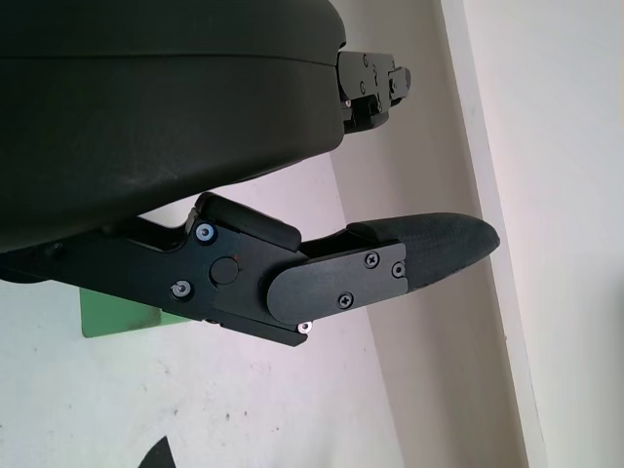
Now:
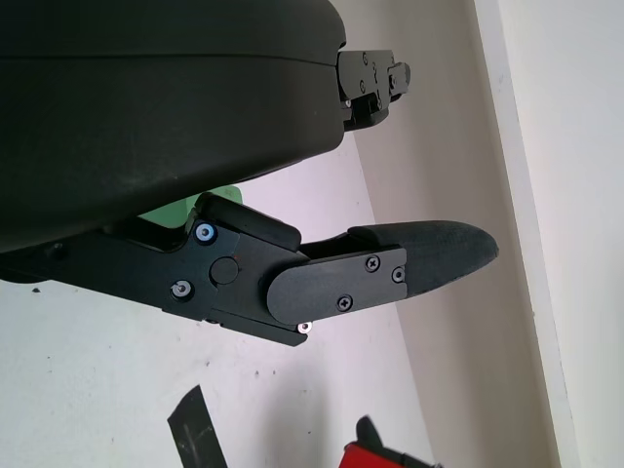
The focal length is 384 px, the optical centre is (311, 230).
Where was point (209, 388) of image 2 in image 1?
[176, 438]
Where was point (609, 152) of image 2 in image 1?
[574, 183]
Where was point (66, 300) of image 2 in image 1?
[23, 363]
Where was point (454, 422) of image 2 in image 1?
[430, 445]
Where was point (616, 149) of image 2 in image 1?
[580, 181]
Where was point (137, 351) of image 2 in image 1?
[100, 407]
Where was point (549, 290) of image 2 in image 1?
[520, 314]
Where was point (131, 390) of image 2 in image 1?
[91, 450]
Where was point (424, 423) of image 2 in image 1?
[400, 447]
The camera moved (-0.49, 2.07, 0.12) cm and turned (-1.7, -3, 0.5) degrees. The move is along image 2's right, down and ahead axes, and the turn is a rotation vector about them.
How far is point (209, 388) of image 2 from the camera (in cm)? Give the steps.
In image 1: (176, 438)
Lens distortion: small
Without the rotation = (176, 438) rotated by (1.7, 3, -0.5) degrees = (202, 421)
Parallax in y = 421 - 388 = 33 px
Pixels from centre = 421 - 230 = 191 px
Depth = (focal length * move down - pixels from centre * move ahead) / parallax = (384 * 2.07 - 191 * 0.12) / 33 = (794.88 - 22.92) / 33 = 771.96 / 33 = 23.4 cm
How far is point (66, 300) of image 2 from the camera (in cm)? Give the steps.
In image 1: (23, 363)
Lens distortion: small
Without the rotation = (23, 363) rotated by (1.7, 3, -0.5) degrees = (57, 348)
Parallax in y = 348 - 300 = 48 px
Pixels from centre = 348 - 230 = 118 px
Depth = (focal length * move down - pixels from centre * move ahead) / parallax = (384 * 2.07 - 118 * 0.12) / 48 = (794.88 - 14.16) / 48 = 780.72 / 48 = 16.3 cm
